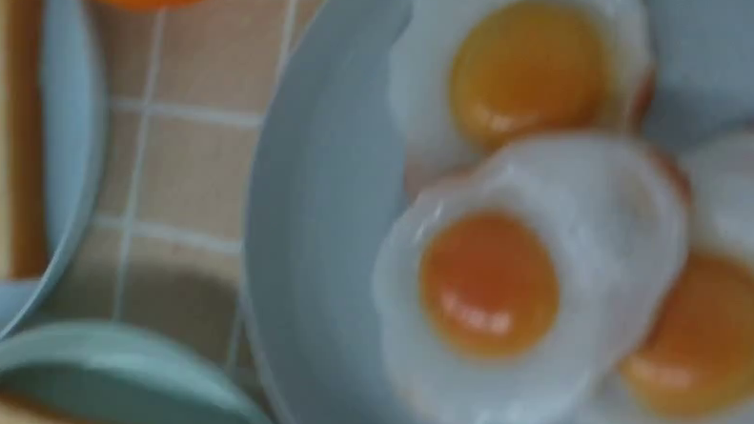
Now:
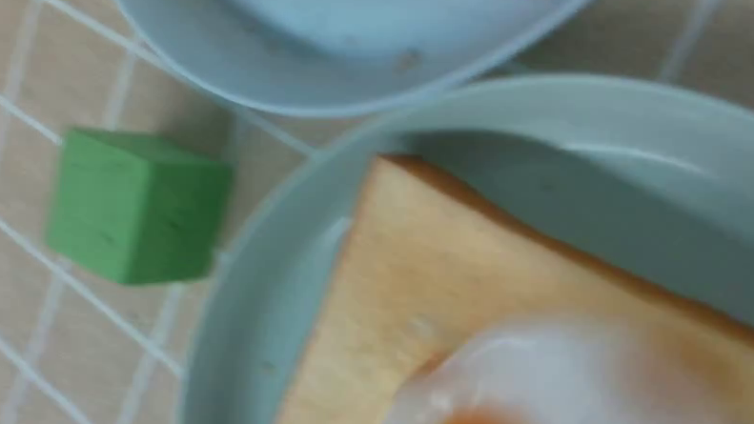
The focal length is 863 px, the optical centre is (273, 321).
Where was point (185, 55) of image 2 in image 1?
out of view
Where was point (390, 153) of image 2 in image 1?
out of view
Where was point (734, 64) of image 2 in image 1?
[145, 296]
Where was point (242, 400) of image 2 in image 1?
out of view
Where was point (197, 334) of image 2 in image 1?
out of view
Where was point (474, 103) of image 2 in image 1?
[11, 351]
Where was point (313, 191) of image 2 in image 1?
out of view
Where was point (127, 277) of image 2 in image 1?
out of view
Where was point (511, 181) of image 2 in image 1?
[57, 390]
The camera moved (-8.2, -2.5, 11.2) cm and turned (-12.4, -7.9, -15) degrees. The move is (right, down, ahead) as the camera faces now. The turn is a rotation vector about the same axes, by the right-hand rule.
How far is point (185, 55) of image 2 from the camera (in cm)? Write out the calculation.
In image 1: out of view, so can't triangulate
Depth ≈ 22.9 cm
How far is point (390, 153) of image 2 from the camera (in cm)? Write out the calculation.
In image 1: out of view, so can't triangulate
Depth ≈ 19.6 cm
